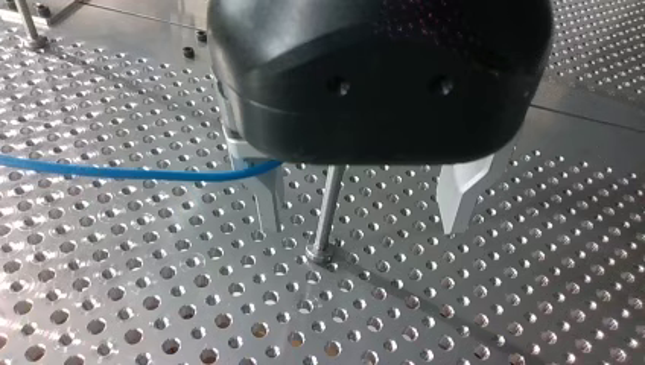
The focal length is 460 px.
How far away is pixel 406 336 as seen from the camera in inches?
10.12

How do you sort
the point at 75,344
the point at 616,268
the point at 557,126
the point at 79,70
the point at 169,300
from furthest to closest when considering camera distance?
the point at 557,126 → the point at 79,70 → the point at 616,268 → the point at 169,300 → the point at 75,344

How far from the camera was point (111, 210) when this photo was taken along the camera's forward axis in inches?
11.35

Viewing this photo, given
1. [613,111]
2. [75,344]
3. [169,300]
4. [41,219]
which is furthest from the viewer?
[613,111]

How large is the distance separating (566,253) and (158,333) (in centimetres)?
26.0

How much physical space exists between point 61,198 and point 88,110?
8.8cm

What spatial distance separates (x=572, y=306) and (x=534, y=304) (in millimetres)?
25

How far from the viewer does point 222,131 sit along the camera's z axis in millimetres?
351

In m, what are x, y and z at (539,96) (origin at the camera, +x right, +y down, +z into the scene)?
(0.203, -0.092, 0.443)

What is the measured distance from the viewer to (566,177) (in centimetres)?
36.7

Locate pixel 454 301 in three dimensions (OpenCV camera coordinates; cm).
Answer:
(7.5, 6.4, 27.4)

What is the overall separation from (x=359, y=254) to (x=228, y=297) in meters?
0.083

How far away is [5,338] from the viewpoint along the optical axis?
0.748 ft

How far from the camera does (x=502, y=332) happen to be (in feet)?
0.868

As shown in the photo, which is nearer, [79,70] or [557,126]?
[79,70]

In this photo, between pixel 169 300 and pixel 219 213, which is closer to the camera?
pixel 169 300

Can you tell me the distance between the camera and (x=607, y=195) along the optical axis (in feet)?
1.174

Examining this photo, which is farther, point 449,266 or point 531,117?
point 531,117

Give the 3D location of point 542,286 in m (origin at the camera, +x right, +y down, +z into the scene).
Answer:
(0.135, 0.059, 0.290)

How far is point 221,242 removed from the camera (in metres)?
0.282

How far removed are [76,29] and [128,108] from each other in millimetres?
124

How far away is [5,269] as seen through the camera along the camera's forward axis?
0.253m

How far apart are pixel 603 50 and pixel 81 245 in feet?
1.818
